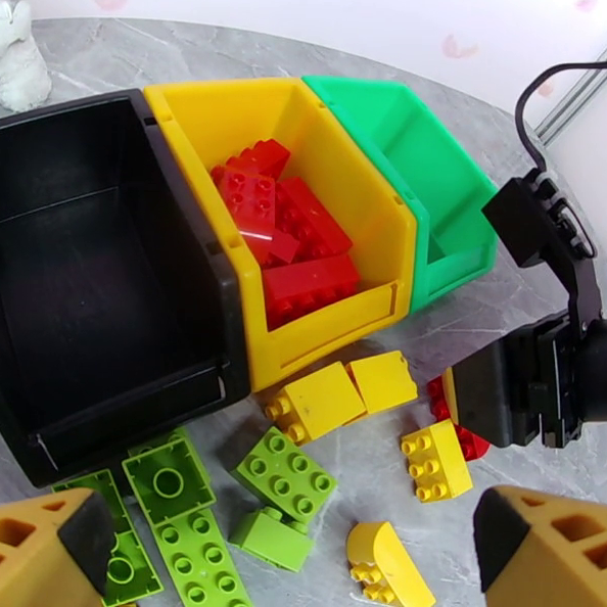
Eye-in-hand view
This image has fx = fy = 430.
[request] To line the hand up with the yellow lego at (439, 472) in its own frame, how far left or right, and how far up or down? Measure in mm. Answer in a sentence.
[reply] The gripper should go 86 mm to the right and 112 mm down.
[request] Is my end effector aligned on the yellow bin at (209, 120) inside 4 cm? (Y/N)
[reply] N
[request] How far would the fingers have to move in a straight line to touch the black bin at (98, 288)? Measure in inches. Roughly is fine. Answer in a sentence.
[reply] The black bin at (98, 288) lies roughly 8 in from the fingertips.
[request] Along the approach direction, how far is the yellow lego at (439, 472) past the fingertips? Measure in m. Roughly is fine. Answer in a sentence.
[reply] The forward distance from the fingertips along the gripper's axis to the yellow lego at (439, 472) is 0.10 m.
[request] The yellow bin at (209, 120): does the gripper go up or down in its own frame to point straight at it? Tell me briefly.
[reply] You'd move up.
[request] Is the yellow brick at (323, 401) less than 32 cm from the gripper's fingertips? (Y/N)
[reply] Y
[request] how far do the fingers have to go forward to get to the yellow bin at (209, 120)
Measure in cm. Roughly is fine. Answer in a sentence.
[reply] Counting only the direction the gripper points, the yellow bin at (209, 120) is ahead of the jaw tips by 23 cm.
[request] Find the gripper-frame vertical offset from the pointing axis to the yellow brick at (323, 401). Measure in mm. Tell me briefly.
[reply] The gripper should go 63 mm down.
